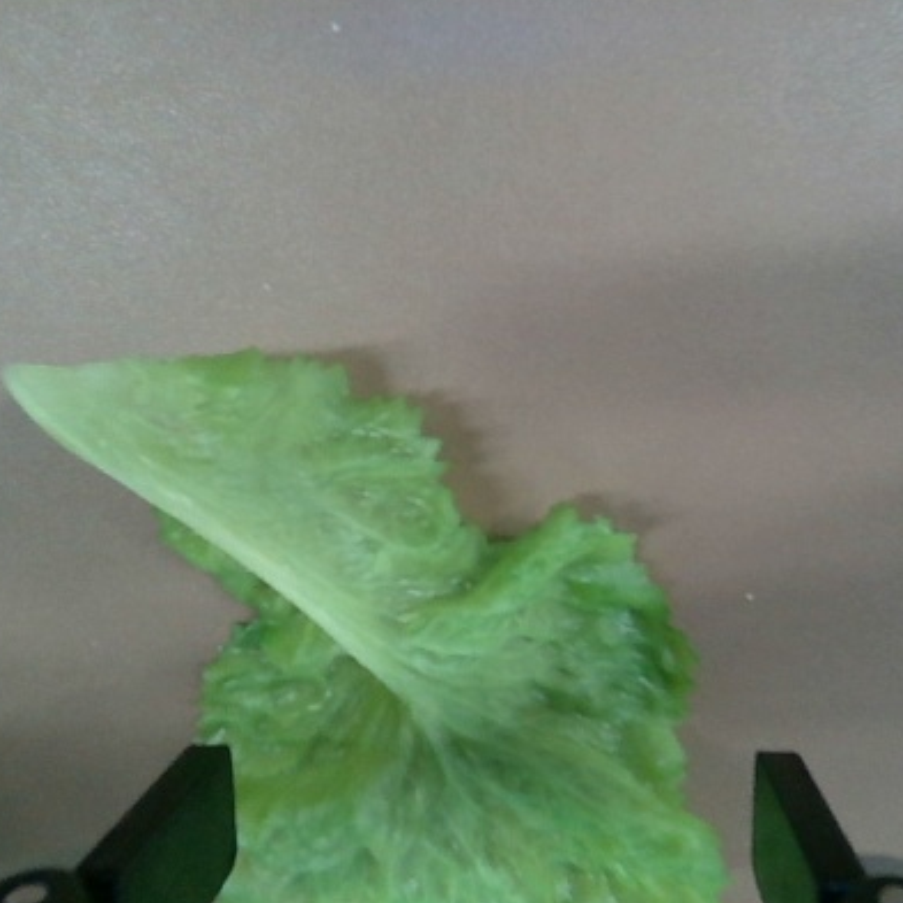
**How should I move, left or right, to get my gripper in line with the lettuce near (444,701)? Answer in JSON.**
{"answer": "left"}

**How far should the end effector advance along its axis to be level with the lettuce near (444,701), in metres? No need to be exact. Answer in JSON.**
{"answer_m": 0.02}

